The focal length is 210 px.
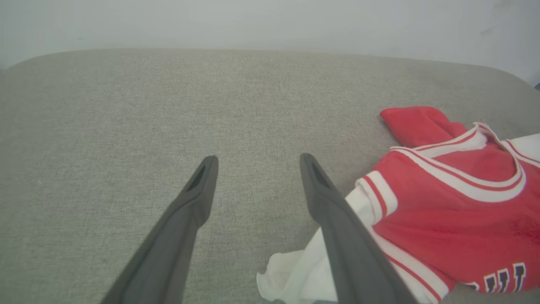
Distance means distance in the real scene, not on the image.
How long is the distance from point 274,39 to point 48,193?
0.526 m

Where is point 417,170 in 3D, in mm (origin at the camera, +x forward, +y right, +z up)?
(161, 119, -20)

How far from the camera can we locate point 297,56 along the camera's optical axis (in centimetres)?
37.3

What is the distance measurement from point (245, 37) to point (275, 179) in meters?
0.446

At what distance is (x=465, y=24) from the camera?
55.4 centimetres

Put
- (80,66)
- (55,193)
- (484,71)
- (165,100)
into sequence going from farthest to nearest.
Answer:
(484,71) → (80,66) → (165,100) → (55,193)

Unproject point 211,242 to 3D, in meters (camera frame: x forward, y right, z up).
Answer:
(0.171, -0.048, -0.081)

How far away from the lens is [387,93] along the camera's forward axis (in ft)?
1.052

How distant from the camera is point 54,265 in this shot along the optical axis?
152 millimetres

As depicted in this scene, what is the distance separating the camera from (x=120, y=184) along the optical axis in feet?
0.633

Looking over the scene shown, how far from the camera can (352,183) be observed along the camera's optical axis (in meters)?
0.214

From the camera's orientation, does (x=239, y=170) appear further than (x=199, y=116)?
No

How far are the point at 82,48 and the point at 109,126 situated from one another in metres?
0.441

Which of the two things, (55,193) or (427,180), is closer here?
(427,180)

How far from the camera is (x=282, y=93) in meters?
0.294

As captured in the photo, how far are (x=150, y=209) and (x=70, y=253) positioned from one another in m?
0.067

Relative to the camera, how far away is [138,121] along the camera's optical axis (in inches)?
9.45

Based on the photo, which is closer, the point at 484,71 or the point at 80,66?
the point at 80,66

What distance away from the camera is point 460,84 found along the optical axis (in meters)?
0.375

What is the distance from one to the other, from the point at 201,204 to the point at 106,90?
0.945 feet

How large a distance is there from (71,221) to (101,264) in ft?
0.166

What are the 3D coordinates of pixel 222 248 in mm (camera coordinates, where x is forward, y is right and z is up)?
(170, -38, -85)

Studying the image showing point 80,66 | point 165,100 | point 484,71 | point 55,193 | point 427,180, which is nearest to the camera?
point 427,180
